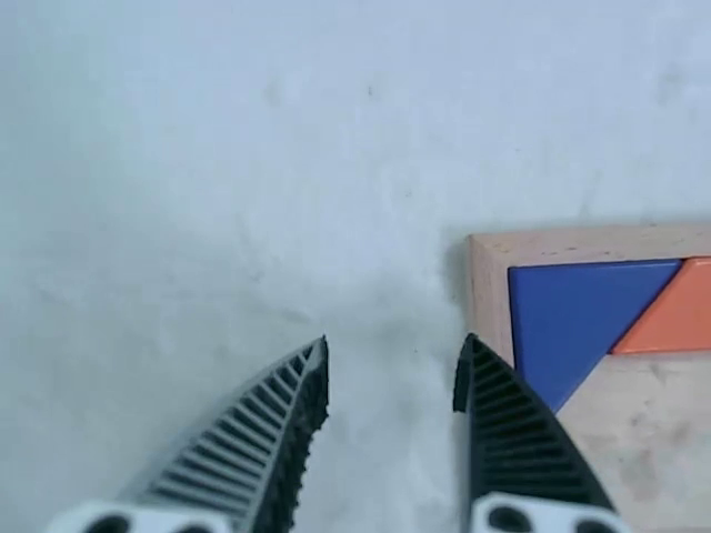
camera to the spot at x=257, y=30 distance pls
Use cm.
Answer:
Maybe 13.9 cm.
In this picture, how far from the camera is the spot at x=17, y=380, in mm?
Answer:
About 136 mm from the camera.
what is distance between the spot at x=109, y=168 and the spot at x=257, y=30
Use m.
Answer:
Around 0.055 m, point to point.
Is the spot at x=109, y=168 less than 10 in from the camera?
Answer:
Yes
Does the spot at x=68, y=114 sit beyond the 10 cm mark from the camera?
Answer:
Yes
